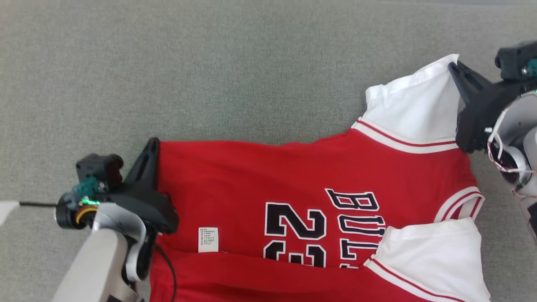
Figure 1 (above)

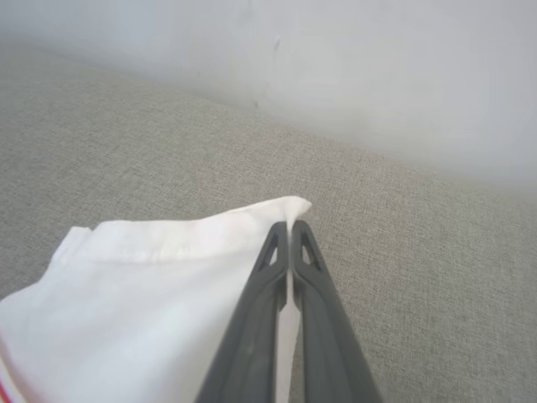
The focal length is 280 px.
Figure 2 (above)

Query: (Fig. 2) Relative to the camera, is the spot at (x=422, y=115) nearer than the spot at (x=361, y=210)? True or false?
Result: False
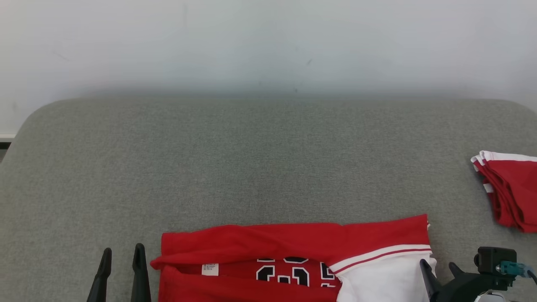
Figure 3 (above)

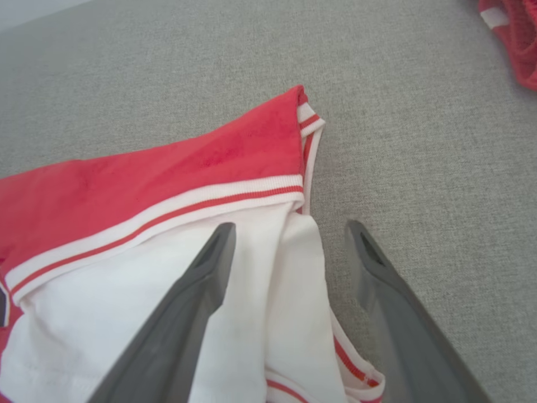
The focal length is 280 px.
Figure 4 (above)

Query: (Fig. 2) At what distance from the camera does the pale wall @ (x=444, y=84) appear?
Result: 296 millimetres
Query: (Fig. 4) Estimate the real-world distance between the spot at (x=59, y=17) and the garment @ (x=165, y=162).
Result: 314 millimetres
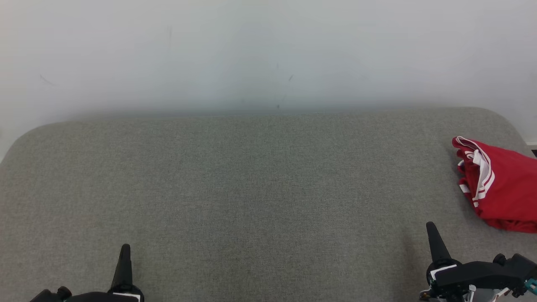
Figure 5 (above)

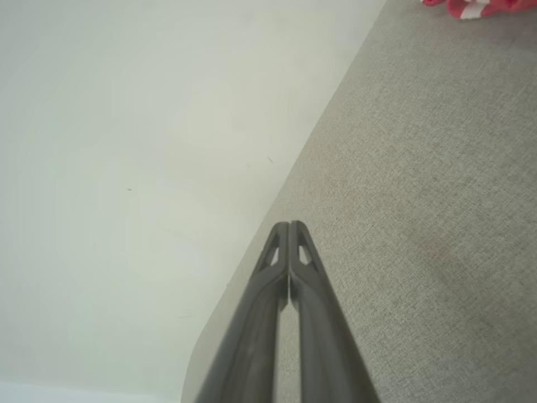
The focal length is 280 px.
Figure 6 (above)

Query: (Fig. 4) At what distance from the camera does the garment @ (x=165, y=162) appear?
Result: 160 millimetres
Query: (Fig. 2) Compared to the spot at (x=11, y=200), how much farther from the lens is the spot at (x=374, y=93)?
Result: 140 millimetres
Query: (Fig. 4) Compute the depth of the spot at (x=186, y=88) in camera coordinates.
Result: 213 millimetres
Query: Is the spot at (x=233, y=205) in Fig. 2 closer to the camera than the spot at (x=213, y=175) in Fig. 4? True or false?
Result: False
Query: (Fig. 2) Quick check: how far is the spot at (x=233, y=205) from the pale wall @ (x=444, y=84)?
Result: 277 millimetres
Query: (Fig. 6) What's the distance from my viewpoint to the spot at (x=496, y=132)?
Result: 153 millimetres
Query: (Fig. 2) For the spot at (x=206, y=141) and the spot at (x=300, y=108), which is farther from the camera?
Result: The spot at (x=300, y=108)
